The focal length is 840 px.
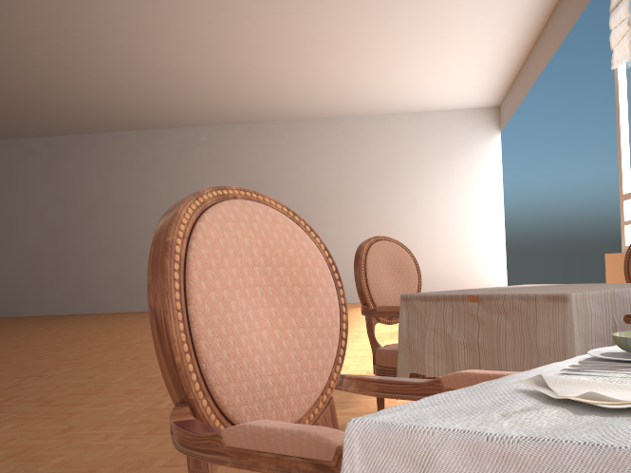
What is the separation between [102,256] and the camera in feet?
61.5

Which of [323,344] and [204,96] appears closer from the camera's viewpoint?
[323,344]

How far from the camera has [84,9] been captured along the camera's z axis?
1017 centimetres

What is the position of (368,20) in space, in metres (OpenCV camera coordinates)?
(0.70, -2.83, 11.19)

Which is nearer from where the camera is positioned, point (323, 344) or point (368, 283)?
point (323, 344)

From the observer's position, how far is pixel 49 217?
62.0 feet

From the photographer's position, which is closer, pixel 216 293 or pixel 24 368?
pixel 216 293

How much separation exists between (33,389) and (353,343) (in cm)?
351

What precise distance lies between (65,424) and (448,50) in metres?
9.84

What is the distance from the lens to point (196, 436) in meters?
1.00

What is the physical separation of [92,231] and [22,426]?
14654mm

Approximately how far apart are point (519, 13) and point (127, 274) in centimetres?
1080

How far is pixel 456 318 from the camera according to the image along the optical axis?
3.04 metres

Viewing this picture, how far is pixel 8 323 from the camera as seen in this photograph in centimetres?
1606

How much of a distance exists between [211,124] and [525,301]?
16.1m

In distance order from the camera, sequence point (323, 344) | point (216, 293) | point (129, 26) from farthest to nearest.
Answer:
point (129, 26)
point (323, 344)
point (216, 293)

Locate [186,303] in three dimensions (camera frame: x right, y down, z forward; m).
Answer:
(-0.18, 0.09, 1.18)

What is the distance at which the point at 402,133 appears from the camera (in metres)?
18.1

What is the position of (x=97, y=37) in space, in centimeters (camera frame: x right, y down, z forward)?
(-292, -265, 1138)

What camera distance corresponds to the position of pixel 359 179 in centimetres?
1814

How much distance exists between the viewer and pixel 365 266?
3.80 meters

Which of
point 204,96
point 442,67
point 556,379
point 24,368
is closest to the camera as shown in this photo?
point 556,379

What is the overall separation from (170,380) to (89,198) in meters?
18.3
